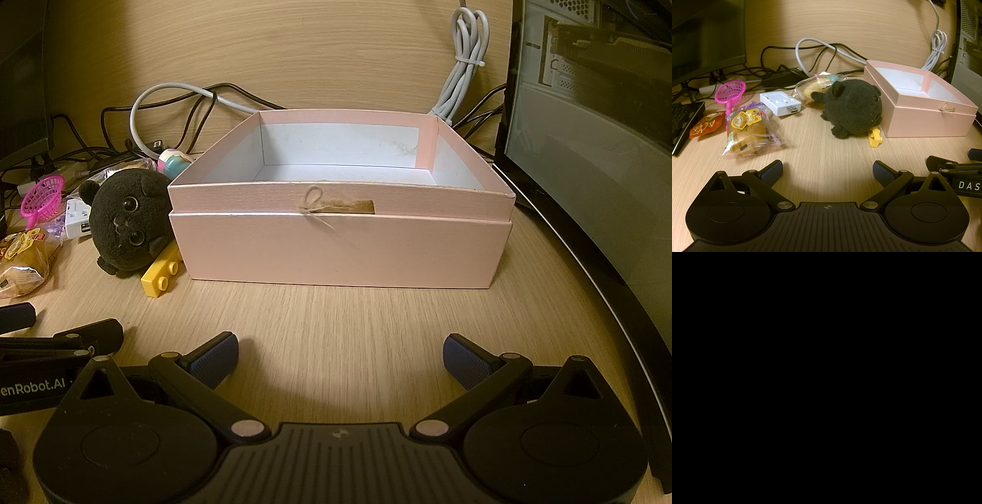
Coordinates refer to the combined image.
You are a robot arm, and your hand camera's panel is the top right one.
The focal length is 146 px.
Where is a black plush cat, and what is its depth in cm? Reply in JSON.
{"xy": [854, 108], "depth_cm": 16.0}
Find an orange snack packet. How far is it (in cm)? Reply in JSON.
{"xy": [706, 124], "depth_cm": 18.3}
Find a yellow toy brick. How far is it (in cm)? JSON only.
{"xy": [875, 138], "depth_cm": 17.6}
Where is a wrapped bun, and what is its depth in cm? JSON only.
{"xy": [749, 133], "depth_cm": 15.7}
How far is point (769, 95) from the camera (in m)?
0.249
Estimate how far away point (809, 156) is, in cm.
17.0
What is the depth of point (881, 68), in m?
0.309
